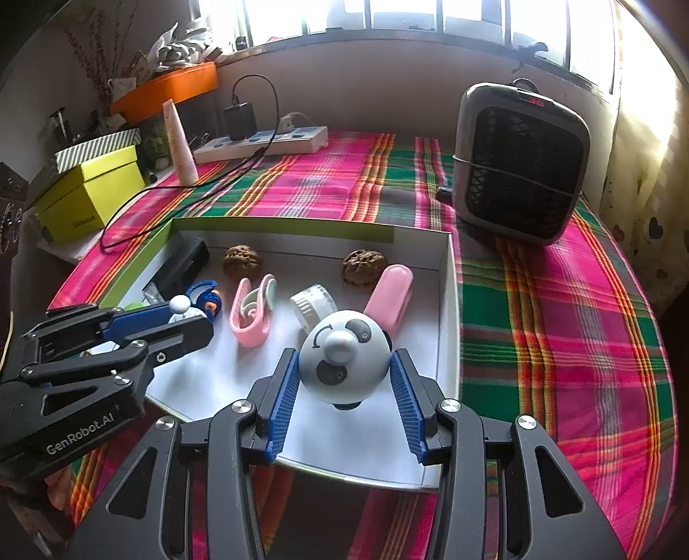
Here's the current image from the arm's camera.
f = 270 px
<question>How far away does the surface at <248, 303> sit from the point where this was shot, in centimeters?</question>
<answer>Maybe 16 cm.</answer>
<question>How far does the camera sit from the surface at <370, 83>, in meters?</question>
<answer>I'd say 0.41 m.</answer>
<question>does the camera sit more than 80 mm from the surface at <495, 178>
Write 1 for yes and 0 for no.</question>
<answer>1</answer>
